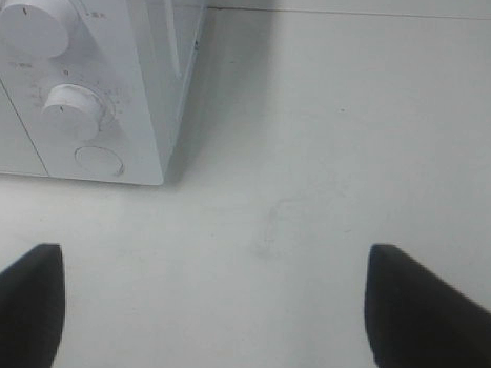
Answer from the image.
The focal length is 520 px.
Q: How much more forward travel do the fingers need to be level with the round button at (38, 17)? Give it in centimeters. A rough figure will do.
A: Approximately 17 cm.
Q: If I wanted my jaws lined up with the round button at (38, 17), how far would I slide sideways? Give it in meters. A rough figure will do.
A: Left: 0.09 m.
